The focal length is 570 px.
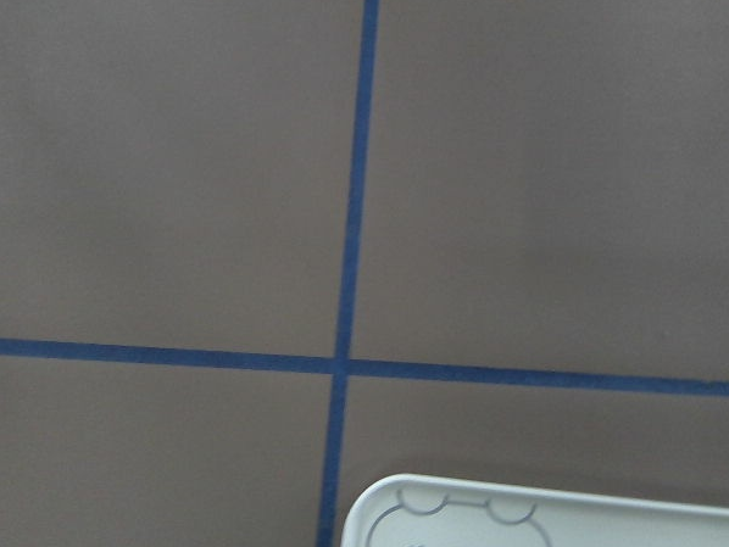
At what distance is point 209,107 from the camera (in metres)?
0.367

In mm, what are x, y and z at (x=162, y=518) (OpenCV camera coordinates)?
(-116, 141, 327)

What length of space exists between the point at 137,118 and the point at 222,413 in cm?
19.2

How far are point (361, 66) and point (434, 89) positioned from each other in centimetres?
5.2

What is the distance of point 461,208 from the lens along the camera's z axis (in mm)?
374

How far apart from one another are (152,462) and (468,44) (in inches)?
13.30

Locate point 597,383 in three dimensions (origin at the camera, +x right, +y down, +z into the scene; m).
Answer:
(0.150, 0.071, 0.363)

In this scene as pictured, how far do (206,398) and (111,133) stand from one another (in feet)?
0.578

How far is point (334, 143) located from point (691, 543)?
33.0cm

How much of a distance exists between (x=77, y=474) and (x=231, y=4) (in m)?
0.309

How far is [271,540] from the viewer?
0.329 metres

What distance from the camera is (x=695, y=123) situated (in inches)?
15.77

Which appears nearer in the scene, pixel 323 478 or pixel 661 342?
pixel 323 478

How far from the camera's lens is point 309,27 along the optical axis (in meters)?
0.382

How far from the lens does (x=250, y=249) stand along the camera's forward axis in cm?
35.6

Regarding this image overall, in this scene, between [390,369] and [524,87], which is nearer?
[390,369]

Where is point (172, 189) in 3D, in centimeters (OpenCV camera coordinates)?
(-12.0, -5.3, 35.7)

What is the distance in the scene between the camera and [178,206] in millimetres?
356

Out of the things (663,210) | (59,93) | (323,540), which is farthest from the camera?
(663,210)

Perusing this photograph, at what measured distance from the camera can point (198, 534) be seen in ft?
1.073

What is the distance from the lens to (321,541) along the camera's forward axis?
1.086ft

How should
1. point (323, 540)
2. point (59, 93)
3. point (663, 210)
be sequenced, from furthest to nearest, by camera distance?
point (663, 210)
point (59, 93)
point (323, 540)

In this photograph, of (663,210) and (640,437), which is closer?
(640,437)
